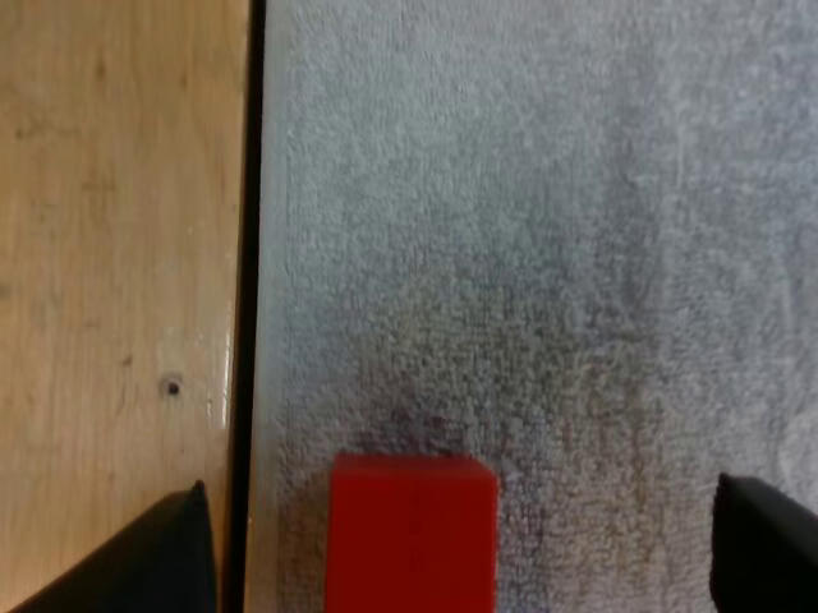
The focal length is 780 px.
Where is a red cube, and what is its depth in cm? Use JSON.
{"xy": [413, 520], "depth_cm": 15.6}
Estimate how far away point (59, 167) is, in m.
0.202
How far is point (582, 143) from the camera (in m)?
0.220
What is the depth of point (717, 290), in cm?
21.9
